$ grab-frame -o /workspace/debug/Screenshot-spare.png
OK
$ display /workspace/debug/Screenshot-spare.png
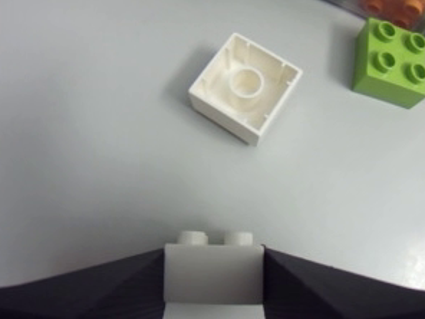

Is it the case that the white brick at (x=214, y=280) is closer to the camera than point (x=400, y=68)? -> Yes.
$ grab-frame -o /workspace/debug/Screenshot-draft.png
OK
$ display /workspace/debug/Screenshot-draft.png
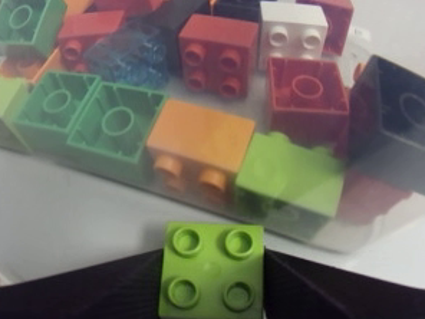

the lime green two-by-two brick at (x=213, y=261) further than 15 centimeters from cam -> No.
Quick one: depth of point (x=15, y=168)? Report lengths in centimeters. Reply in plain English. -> The camera is separated from point (x=15, y=168) by 13.8 centimeters.
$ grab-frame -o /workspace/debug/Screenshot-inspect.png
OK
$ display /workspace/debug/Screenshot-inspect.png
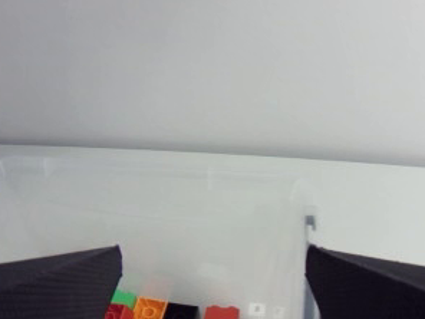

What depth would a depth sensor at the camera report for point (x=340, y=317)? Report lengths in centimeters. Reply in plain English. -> Relative to the camera, point (x=340, y=317) sits at a depth of 7.9 centimeters.
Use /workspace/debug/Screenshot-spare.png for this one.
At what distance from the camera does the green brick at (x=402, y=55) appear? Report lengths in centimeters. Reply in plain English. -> The distance between the camera and the green brick at (x=402, y=55) comes out to 12.0 centimeters.
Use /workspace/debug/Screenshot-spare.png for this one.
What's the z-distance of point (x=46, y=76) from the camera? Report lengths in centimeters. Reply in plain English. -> The depth at point (x=46, y=76) is 15.1 centimeters.
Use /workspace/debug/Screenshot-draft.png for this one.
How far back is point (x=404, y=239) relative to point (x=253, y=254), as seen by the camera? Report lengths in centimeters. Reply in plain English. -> The distance from the camera to point (x=404, y=239) exceeds that to point (x=253, y=254) by 2.1 centimeters.
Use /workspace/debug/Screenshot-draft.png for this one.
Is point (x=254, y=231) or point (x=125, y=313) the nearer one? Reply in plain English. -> Of point (x=254, y=231) and point (x=125, y=313), nearest the camera position is point (x=125, y=313).
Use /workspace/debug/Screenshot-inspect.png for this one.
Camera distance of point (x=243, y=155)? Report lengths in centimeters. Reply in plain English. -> The range from the camera to point (x=243, y=155) is 53.2 centimeters.
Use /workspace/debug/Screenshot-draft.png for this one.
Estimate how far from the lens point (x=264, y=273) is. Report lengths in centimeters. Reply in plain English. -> Point (x=264, y=273) is at a depth of 9.2 centimeters.
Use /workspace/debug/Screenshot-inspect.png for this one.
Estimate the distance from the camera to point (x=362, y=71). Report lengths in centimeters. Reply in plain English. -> In camera coordinates, point (x=362, y=71) has a depth of 41.2 centimeters.
